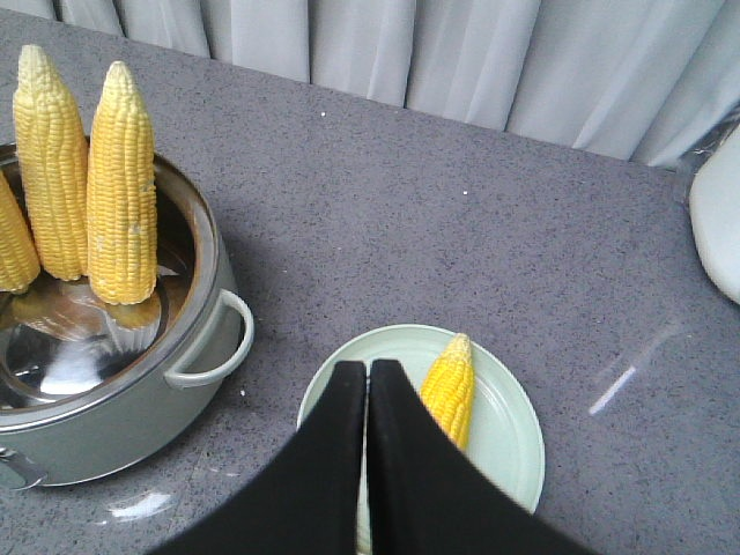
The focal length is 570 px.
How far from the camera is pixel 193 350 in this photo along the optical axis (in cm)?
37.4

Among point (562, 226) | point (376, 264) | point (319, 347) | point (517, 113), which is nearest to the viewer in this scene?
point (319, 347)

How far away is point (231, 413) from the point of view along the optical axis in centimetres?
46.9

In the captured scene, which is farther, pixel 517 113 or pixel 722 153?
pixel 517 113

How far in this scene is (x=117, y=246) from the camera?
42.6 centimetres

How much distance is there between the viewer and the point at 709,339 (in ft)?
1.795

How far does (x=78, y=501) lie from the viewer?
1.388 feet

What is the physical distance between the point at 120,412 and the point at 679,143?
0.624 metres

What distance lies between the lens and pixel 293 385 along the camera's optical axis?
486 millimetres

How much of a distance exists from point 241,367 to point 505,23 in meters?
0.426

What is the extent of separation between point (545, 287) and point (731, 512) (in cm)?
23.5

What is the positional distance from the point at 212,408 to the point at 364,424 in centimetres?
40.4

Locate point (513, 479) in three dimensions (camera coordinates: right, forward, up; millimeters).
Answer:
(112, 439, -169)

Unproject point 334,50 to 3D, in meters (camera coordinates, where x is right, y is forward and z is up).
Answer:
(-0.038, 0.683, 0.247)

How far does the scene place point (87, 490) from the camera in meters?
0.428

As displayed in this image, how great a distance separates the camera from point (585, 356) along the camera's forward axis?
52.6cm

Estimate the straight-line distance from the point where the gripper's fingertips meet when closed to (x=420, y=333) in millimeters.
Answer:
388

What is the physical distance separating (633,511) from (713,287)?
0.258m

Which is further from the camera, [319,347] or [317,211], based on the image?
[317,211]

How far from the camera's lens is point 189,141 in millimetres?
642

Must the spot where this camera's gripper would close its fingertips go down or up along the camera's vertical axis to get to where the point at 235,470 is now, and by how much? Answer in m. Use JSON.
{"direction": "down", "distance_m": 0.134}

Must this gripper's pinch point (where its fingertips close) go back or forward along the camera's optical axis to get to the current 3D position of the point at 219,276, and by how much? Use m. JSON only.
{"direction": "forward", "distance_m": 0.279}

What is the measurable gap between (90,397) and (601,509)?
0.379 meters

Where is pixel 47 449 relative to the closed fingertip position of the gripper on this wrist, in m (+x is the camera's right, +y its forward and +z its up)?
(-0.192, 0.229, -0.086)

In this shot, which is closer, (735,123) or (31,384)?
(31,384)

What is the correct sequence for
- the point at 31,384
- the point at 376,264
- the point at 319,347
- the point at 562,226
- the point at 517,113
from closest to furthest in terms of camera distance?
1. the point at 31,384
2. the point at 319,347
3. the point at 376,264
4. the point at 562,226
5. the point at 517,113

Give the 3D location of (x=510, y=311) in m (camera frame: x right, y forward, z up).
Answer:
(0.137, 0.548, -0.052)
